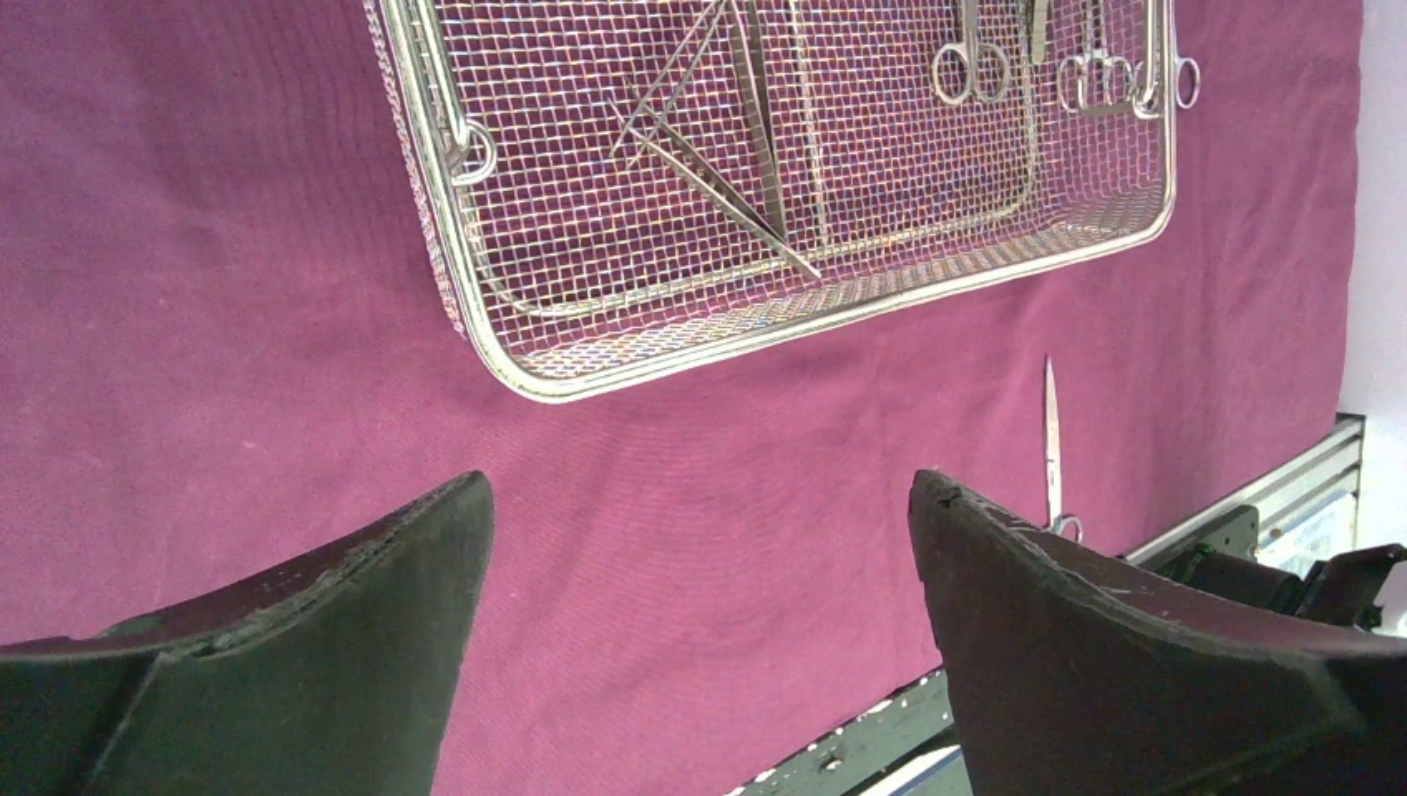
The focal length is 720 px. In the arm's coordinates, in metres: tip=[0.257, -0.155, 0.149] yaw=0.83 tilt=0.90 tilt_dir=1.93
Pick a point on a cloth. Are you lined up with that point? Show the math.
Cloth: pixel (251, 393)
Going straight down, the gripper lands at: (521, 412)
Gap right in the picture ≈ -0.087 m
Gap up in the picture ≈ 0.012 m
Picture right, in the arm's axes = (cos(yaw), sin(yaw)) = (cos(0.83), sin(0.83)) = (0.675, 0.738)
Picture up, in the arm's axes = (-sin(yaw), cos(yaw)) = (-0.738, 0.675)
Move = gap right × picture right + gap up × picture up = -0.087 × (0.675, 0.738) + 0.012 × (-0.738, 0.675) = (-0.068, -0.056) m
New position = tip + move = (0.257, -0.155) + (-0.068, -0.056) = (0.189, -0.211) m
Distance to move = √((-0.068)² + (-0.056)²) = 0.088 m
Lined up (within 0.02 m)? 0.088 ≥ 0.02, so no
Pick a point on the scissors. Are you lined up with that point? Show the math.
Scissors: pixel (969, 48)
Going straight down, the gripper lands at: (521, 412)
Gap right in the picture ≈ 0.230 m
Gap up in the picture ≈ 0.171 m
Picture right, in the arm's axes = (cos(yaw), sin(yaw)) = (cos(0.83), sin(0.83)) = (0.675, 0.738)
Picture up, in the arm's axes = (-sin(yaw), cos(yaw)) = (-0.738, 0.675)
Move = gap right × picture right + gap up × picture up = 0.230 × (0.675, 0.738) + 0.171 × (-0.738, 0.675) = (0.029, 0.285) m
New position = tip + move = (0.257, -0.155) + (0.029, 0.285) = (0.286, 0.130) m
Distance to move = √(0.029² + 0.285²) = 0.286 m
Lined up (within 0.02 m)? 0.286 ≥ 0.02, so no
